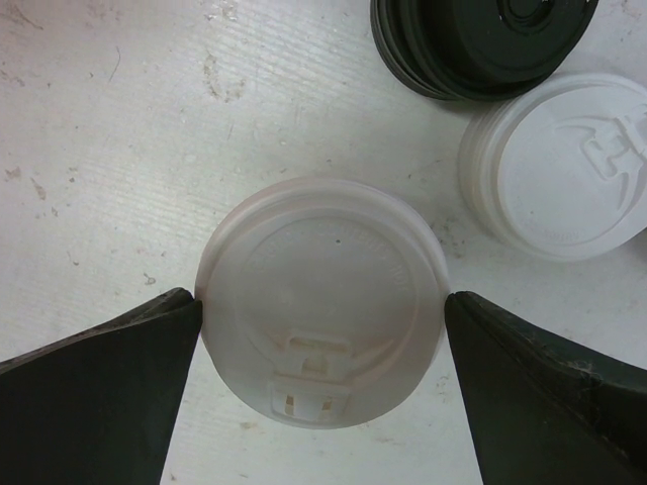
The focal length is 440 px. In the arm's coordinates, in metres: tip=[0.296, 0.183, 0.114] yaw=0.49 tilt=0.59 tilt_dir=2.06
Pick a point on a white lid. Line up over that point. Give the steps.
White lid: at (321, 280)
Where the gripper would land: (320, 295)
Gap right in the picture: about 0.001 m
Gap up in the picture: about 0.008 m
Picture right, in the arm's axes = (cos(yaw), sin(yaw)) = (cos(0.49), sin(0.49)) = (0.882, 0.471)
Picture up, in the arm's axes = (-sin(yaw), cos(yaw)) = (-0.471, 0.882)
Move = gap right * picture right + gap up * picture up = 0.001 * (0.882, 0.471) + 0.008 * (-0.471, 0.882) = (-0.003, 0.008) m
Target = tip + move = (0.296, 0.183) + (-0.003, 0.008) = (0.293, 0.191) m
Length of the move = sqrt((-0.003)^2 + 0.008^2) = 0.009 m
Lined up already (within 0.02 m)? 0.009 < 0.02, so yes
